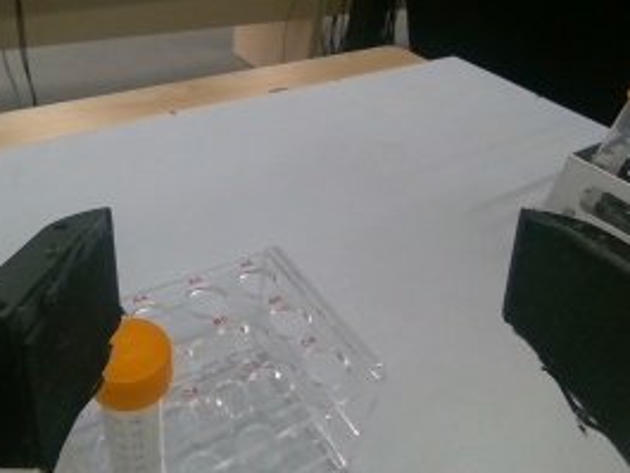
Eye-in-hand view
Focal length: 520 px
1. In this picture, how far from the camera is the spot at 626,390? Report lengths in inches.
3.0 inches, roughly.
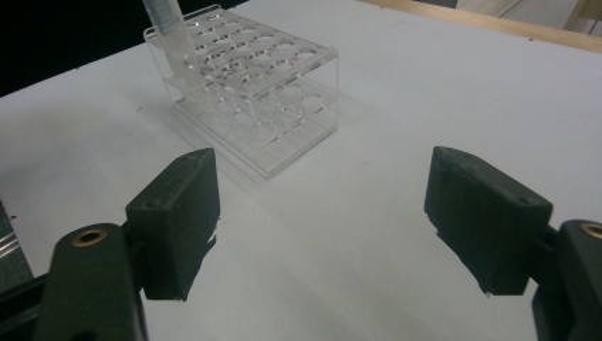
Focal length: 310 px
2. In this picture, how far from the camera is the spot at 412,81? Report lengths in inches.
12.3 inches, roughly.
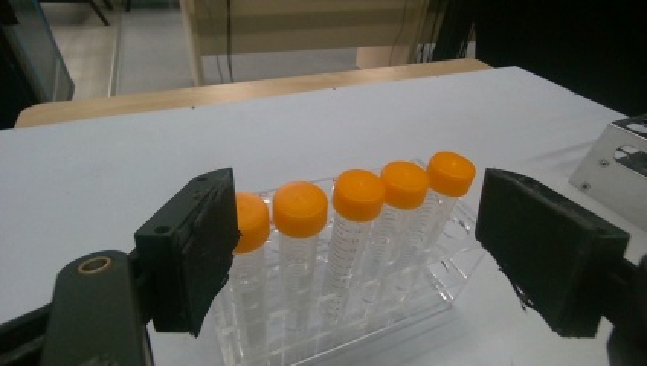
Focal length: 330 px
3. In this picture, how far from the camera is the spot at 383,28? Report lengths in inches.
67.0 inches, roughly.
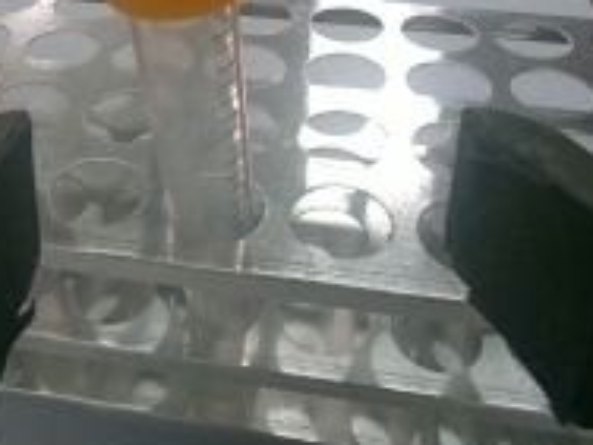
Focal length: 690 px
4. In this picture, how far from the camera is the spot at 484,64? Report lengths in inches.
6.8 inches, roughly.
